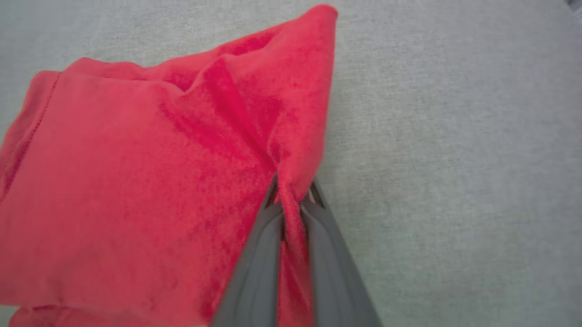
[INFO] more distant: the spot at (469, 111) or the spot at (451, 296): spot at (469, 111)
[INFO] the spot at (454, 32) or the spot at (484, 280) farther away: spot at (454, 32)
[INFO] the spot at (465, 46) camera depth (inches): 6.3
